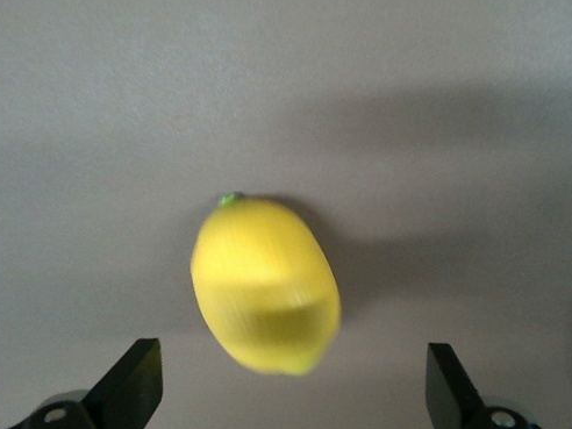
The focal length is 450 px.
Query: How far is pixel (215, 281) from me, looking through this camera? Give it in cm.
Result: 20.9 cm
Query: pixel (560, 172) vs pixel (452, 401), which is further away
Result: pixel (560, 172)
Query: Depth to pixel (199, 88), please. Give it in cm.
Result: 23.6 cm
